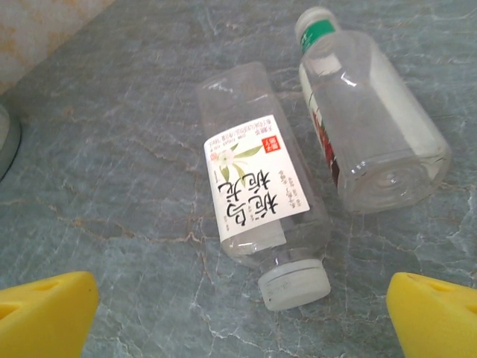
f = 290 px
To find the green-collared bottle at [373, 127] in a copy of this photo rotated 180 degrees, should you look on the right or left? left
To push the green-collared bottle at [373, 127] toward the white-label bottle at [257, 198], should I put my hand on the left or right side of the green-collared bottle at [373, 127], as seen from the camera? right
